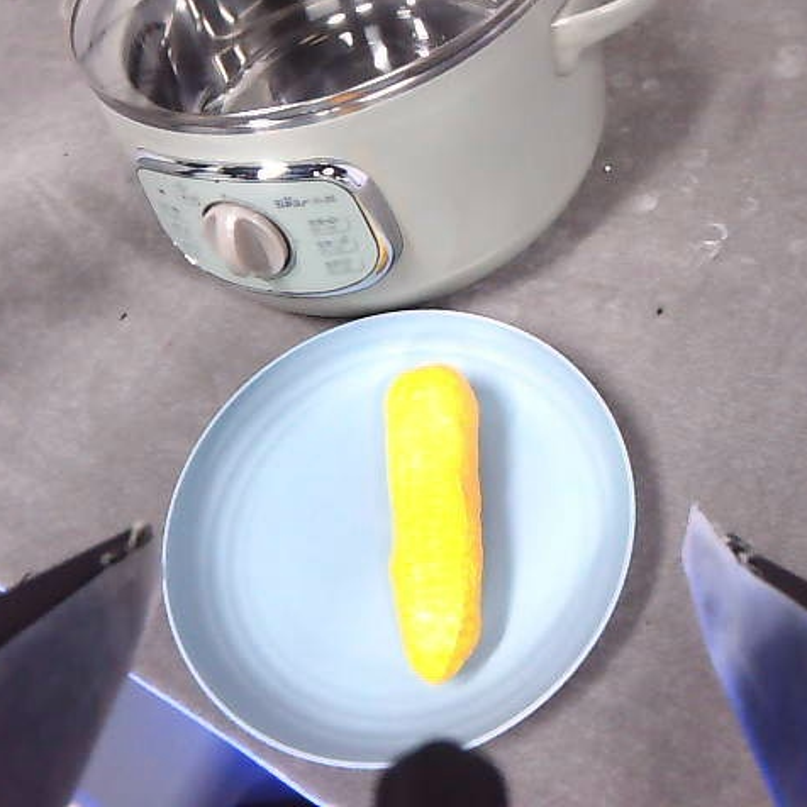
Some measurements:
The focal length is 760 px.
Question: Scanning the picture left to right like English text, which would you reach first, the yellow corn or the lid?
Answer: the lid

Question: Sliding the yellow corn straight sideways in the image until it meets the lid, which direction would it travel: right or left?
Answer: left

Question: If this photo were rotated 180 degrees, which would then sit nearer the top edge, the yellow corn or the lid?
Answer: the yellow corn

